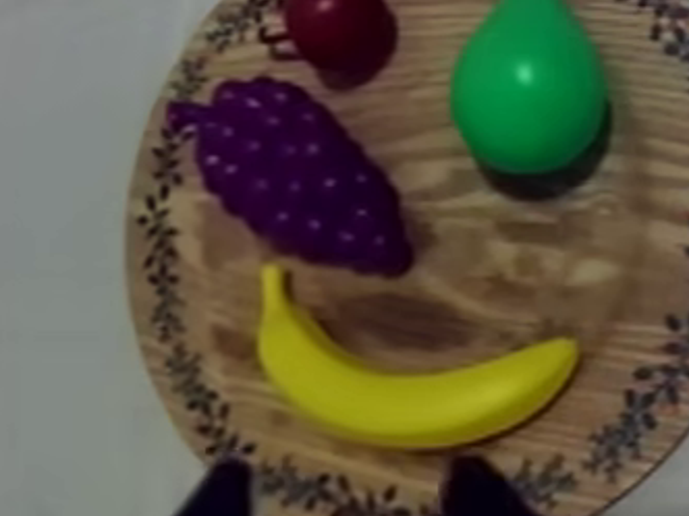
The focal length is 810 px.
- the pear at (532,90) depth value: 302 millimeters.
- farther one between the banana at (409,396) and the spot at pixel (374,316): The spot at pixel (374,316).
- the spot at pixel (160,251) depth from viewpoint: 437 millimeters.
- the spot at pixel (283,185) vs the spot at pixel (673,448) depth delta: 56 millimeters.
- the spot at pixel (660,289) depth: 320 millimeters.
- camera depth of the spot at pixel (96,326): 463 millimeters.
